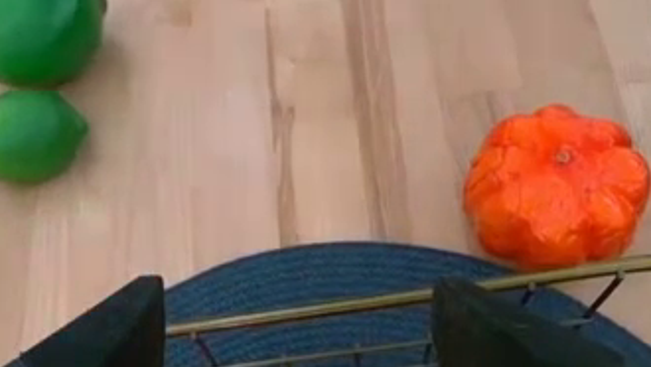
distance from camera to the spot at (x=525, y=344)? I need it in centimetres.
The estimated depth of the spot at (x=525, y=344) from the camera is 8.1 centimetres.
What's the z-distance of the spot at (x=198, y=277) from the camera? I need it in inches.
From the viewpoint of this photo, the spot at (x=198, y=277) is 13.1 inches away.
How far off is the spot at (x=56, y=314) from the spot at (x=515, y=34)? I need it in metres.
The spot at (x=56, y=314) lies at a distance from the spot at (x=515, y=34) of about 0.304 metres.
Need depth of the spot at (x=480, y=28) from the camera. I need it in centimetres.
The camera is separated from the spot at (x=480, y=28) by 39.2 centimetres.
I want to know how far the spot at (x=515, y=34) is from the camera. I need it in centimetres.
Relative to the camera, the spot at (x=515, y=34) sits at a depth of 38.9 centimetres.
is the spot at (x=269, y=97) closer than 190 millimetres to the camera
No.
